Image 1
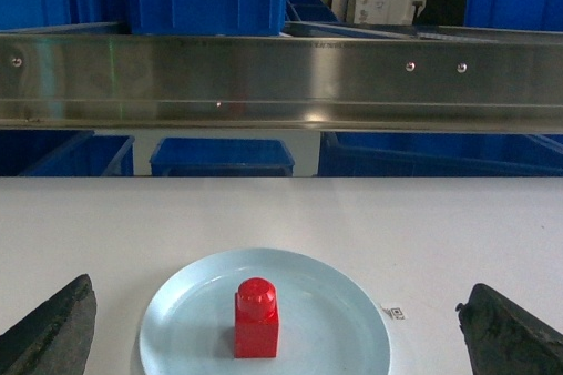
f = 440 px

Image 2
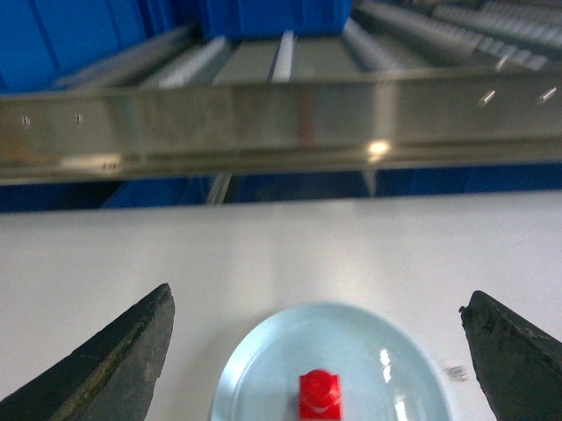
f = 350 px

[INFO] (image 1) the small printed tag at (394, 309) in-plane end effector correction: 11.8 centimetres right; 20.6 centimetres down
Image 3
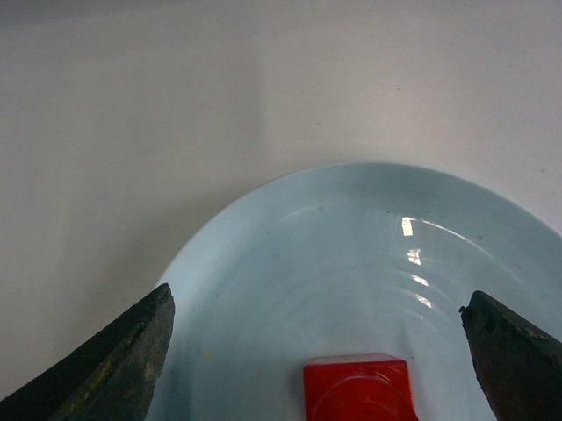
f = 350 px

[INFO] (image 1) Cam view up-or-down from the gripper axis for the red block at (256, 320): down
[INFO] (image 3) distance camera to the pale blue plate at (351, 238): 15.5 centimetres
